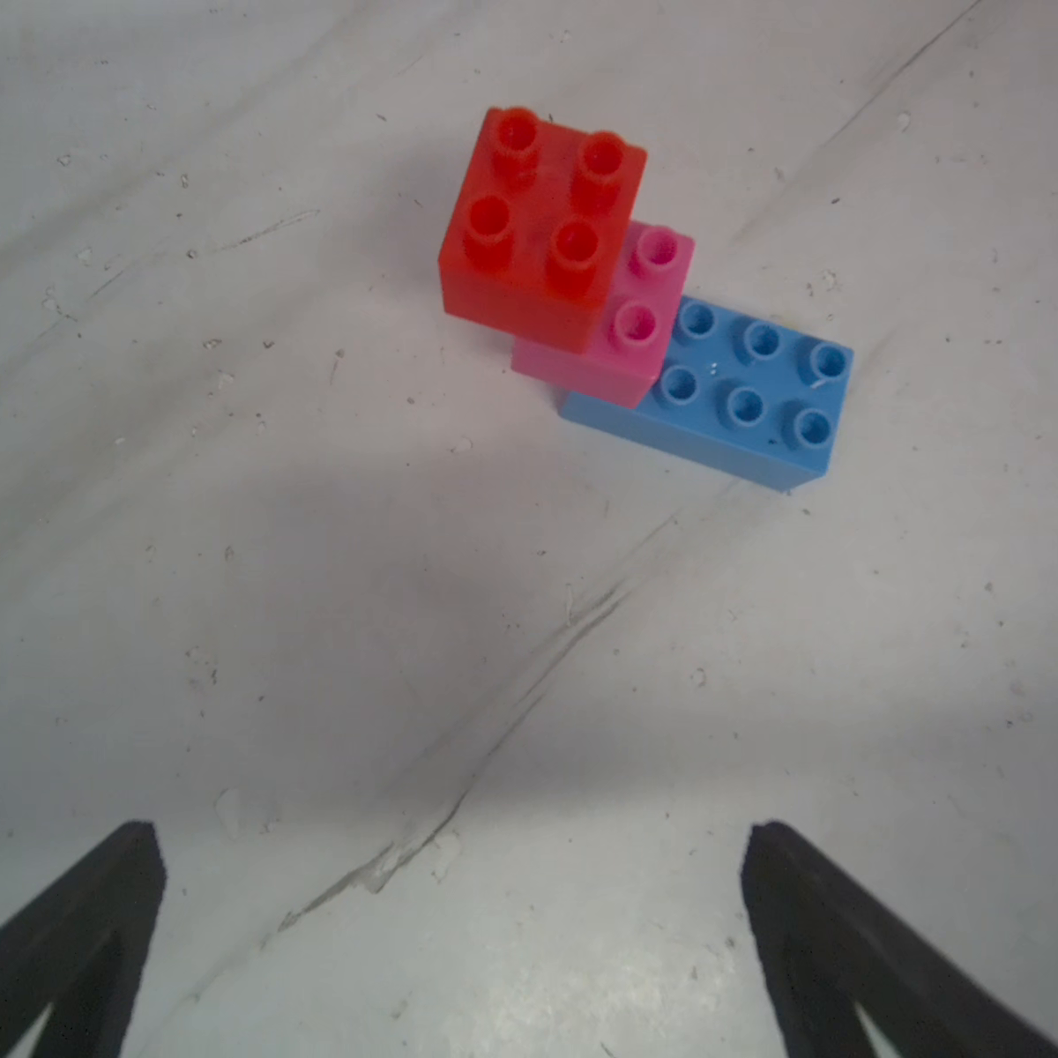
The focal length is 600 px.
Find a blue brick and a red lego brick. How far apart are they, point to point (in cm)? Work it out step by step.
Blue brick: at (741, 406), depth ≈ 14.3 cm
Red lego brick: at (529, 258), depth ≈ 10.9 cm
Gap in the image plane ≈ 5.8 cm
Depth gap = 14.3 − 10.9 = 3.4 cm
Total distance = √(gap in the image plane² + depth gap²) = √(5.8² + 3.4²) = 6.7 cm
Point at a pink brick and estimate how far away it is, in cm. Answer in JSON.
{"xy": [611, 368], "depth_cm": 12.6}
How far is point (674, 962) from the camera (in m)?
0.144
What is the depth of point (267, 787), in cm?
15.1
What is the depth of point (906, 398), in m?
0.163
